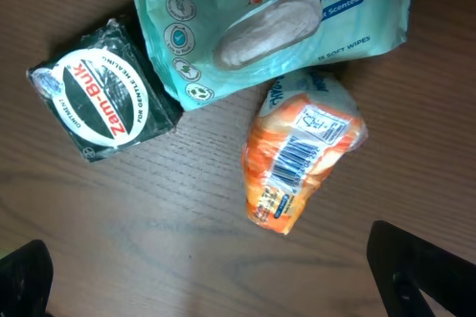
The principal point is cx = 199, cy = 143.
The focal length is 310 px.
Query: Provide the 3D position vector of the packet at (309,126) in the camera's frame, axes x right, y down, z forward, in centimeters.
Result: (4.5, -0.7, 12.6)
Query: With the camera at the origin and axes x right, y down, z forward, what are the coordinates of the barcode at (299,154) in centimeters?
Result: (4.3, 0.5, 13.3)
